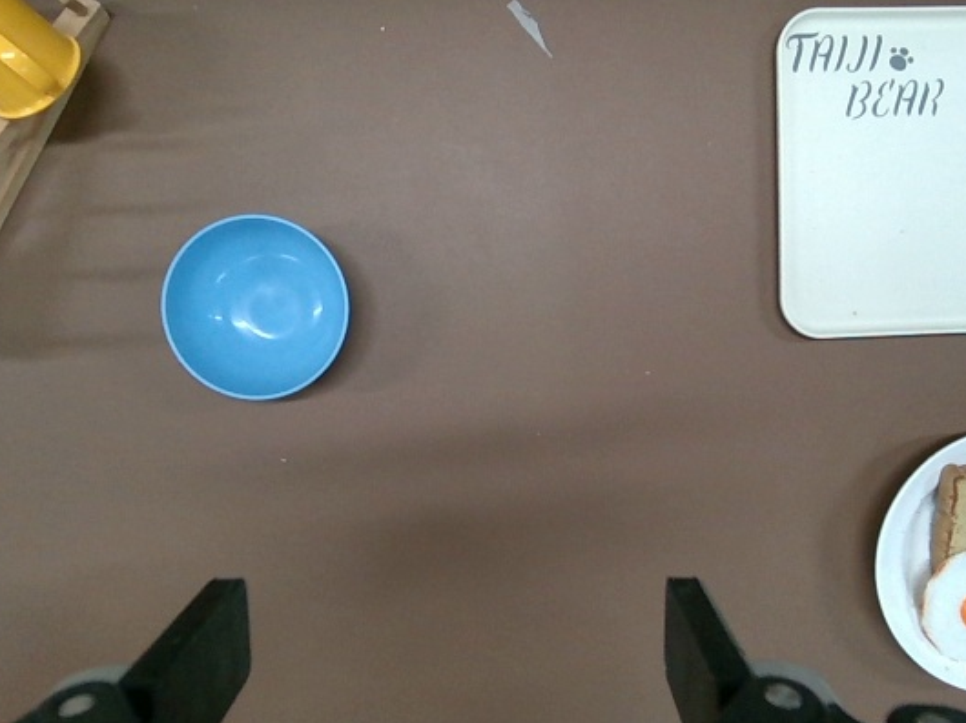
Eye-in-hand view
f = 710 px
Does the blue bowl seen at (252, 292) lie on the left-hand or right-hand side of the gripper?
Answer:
left
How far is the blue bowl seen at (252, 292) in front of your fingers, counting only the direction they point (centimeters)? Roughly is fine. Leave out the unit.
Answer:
39
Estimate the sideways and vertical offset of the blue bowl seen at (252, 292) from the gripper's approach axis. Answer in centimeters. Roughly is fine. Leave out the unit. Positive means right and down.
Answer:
(-18, -6)
